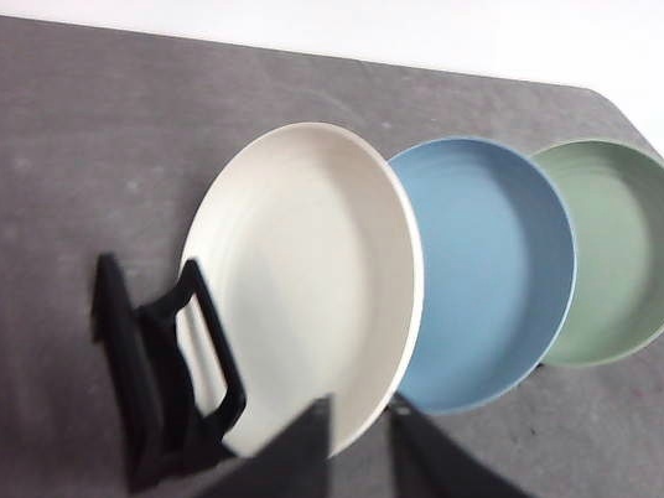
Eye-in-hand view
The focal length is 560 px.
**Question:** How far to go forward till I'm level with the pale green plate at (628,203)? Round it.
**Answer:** Roughly 36 centimeters.

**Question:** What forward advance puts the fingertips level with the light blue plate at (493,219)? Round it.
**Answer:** Roughly 29 centimeters.

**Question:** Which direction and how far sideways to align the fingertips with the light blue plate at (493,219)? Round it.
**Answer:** Right by 10 centimeters.

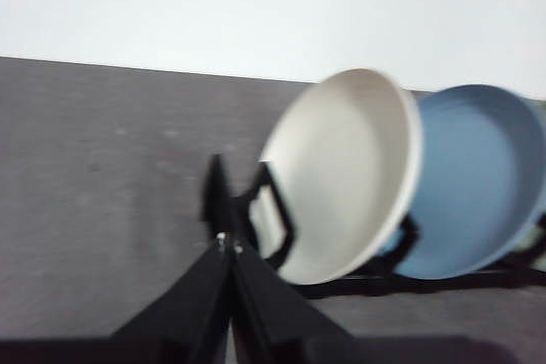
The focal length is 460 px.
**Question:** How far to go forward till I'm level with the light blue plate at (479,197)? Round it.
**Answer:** Roughly 27 centimeters.

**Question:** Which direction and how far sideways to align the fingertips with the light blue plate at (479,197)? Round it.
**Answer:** Right by 23 centimeters.

